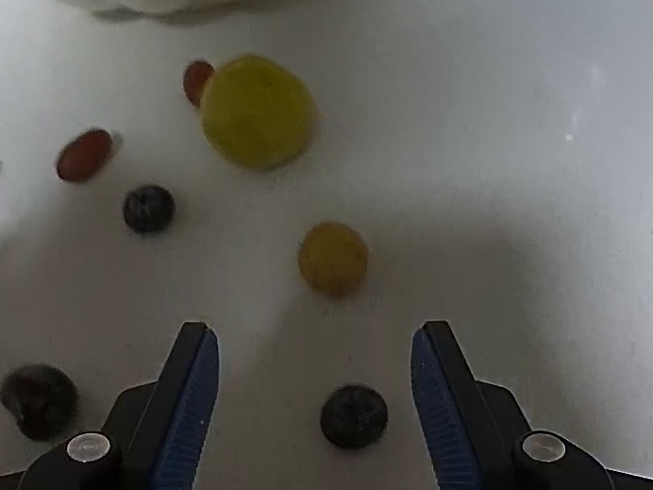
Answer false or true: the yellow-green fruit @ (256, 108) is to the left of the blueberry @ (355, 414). true
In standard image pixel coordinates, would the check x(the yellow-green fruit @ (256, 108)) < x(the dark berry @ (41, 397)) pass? no
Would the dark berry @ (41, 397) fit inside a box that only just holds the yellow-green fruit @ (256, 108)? yes
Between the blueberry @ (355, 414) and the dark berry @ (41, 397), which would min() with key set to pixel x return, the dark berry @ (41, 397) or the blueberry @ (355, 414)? the dark berry
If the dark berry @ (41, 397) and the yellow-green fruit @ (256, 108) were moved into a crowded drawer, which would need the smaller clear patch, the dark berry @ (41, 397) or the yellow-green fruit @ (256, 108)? the dark berry
